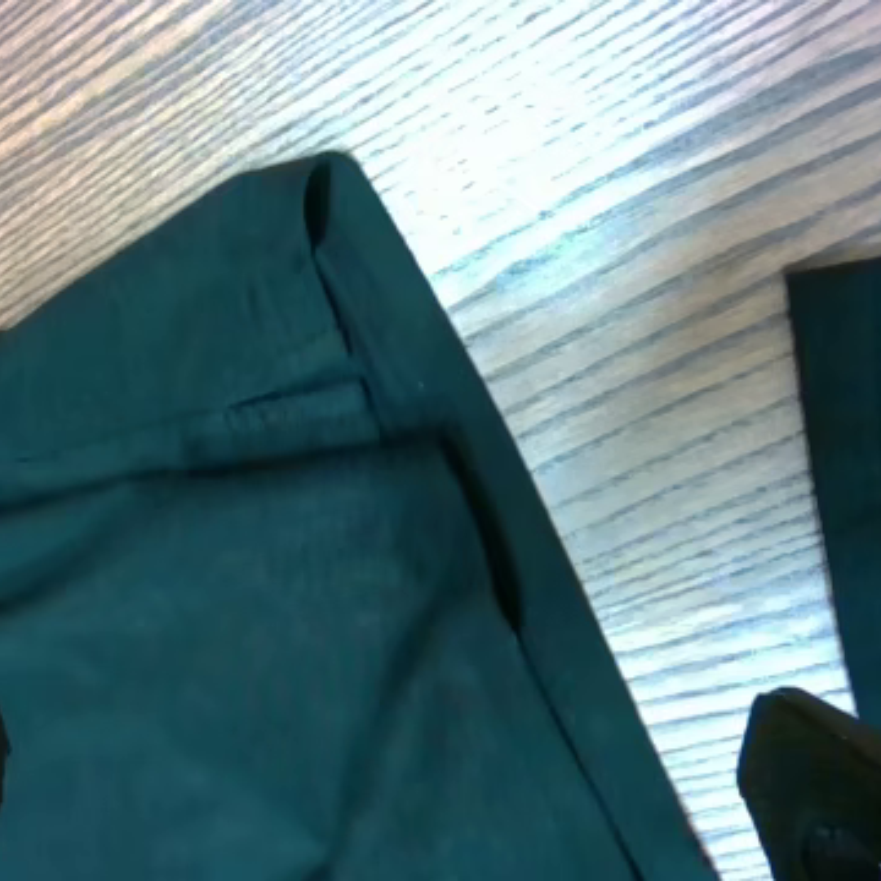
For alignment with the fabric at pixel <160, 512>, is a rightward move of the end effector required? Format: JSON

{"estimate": false}

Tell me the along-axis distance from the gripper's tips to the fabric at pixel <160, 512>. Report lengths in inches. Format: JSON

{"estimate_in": 6.1}

